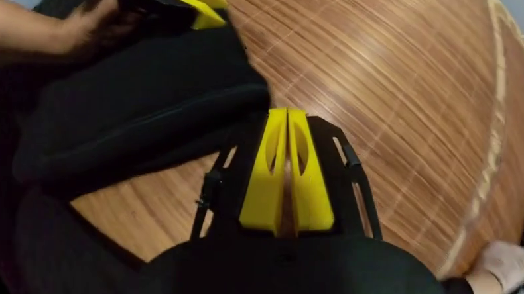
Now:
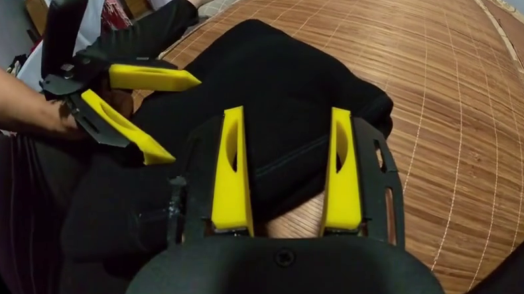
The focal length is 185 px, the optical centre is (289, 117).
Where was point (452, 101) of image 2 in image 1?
[376, 122]
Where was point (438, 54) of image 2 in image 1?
[398, 58]
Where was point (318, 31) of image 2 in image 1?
out of view
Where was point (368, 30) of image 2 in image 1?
[328, 3]
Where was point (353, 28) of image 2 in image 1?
out of view
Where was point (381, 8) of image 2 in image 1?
out of view
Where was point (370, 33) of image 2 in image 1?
[327, 7]
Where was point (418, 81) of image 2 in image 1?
[347, 83]
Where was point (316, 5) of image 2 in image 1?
out of view
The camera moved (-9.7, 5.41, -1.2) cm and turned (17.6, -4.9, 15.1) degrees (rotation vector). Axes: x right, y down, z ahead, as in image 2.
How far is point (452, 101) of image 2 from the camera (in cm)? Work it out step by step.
In image 1: (376, 122)
Lens distortion: too large to triangulate
Depth by eye ≈ 18.5 cm
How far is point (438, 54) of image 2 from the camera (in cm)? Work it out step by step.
In image 1: (398, 58)
Lens distortion: too large to triangulate
Depth by eye ≈ 23.8 cm
